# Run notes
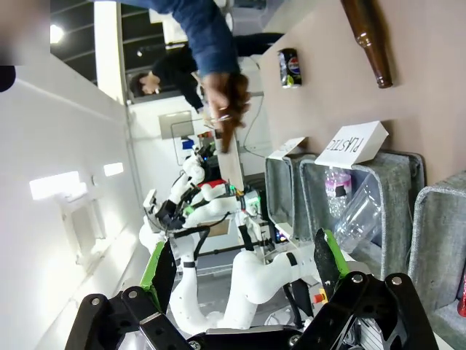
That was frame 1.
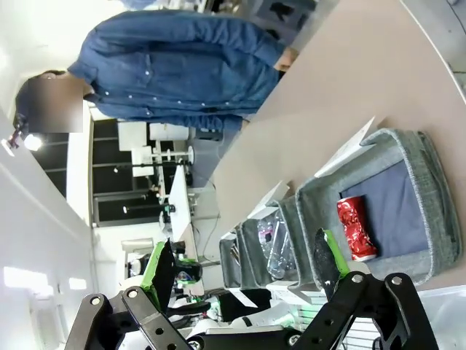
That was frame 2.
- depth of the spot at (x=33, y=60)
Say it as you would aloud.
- three hundred eighteen centimetres
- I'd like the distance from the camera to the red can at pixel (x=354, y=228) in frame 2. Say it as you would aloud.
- forty-seven centimetres
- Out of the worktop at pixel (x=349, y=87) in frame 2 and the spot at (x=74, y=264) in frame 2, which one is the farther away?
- the spot at (x=74, y=264) in frame 2
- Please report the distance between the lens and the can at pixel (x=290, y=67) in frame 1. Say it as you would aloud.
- sixty-seven centimetres
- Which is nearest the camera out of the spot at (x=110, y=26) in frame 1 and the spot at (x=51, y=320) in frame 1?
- the spot at (x=51, y=320) in frame 1
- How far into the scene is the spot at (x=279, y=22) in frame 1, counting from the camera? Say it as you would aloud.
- two hundred fifty-seven centimetres
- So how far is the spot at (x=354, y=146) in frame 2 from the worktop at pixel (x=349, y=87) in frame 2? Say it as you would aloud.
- eighteen centimetres
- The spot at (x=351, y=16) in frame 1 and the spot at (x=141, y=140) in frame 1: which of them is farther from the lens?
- the spot at (x=141, y=140) in frame 1
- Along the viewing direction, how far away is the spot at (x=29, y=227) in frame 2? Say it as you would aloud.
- two hundred thirty-one centimetres
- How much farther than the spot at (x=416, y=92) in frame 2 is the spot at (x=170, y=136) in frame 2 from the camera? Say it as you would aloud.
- five hundred forty-three centimetres
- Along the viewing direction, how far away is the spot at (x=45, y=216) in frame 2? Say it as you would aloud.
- two hundred ninety centimetres
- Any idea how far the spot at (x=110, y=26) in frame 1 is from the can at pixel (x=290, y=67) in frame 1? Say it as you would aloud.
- six hundred thirty centimetres
